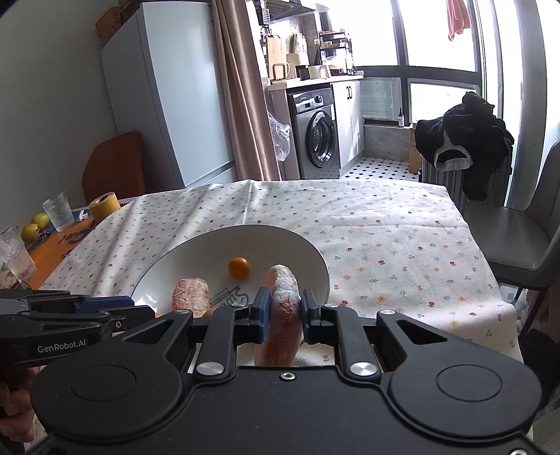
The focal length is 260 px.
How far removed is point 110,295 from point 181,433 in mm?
345

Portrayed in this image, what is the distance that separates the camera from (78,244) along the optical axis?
1.390 feet

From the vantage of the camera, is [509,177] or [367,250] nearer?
[367,250]

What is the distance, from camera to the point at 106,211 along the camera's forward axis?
51.2 centimetres

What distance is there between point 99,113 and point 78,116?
5.12 inches

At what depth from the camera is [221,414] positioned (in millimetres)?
42

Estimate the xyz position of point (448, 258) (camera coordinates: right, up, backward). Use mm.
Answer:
(192, -32, -267)

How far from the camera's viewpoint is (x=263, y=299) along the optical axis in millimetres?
114

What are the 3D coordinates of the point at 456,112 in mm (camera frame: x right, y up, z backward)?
(726, 509, -859)

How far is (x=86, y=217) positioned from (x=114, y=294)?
46.2cm

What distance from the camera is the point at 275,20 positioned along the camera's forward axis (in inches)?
73.57

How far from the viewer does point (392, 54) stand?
6.646ft

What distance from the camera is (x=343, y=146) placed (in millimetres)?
2214

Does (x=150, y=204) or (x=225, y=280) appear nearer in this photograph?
(x=225, y=280)

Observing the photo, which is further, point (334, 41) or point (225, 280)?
point (334, 41)

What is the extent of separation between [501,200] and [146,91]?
1.61m

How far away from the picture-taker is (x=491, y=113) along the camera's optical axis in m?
0.74

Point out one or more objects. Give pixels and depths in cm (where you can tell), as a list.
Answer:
- yellow tape roll [103,207]: 50.8 cm
- glass [59,209]
- grey chair [525,238]
